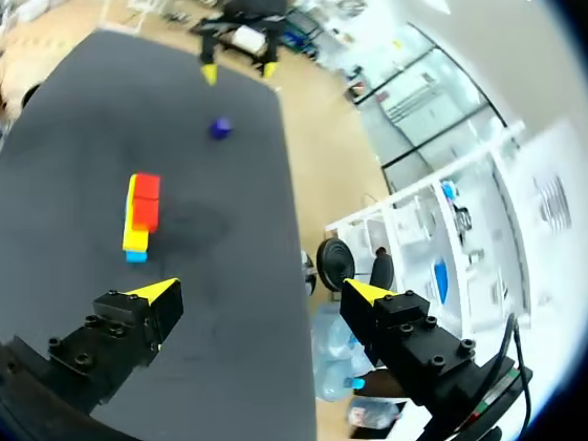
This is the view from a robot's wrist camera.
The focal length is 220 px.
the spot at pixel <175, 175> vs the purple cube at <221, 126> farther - The purple cube at <221, 126>.
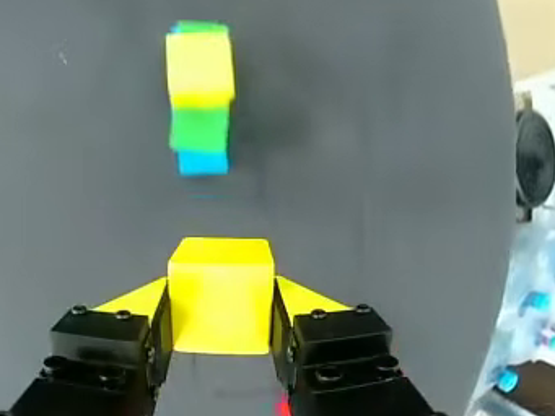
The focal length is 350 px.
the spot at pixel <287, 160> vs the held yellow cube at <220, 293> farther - The spot at pixel <287, 160>.
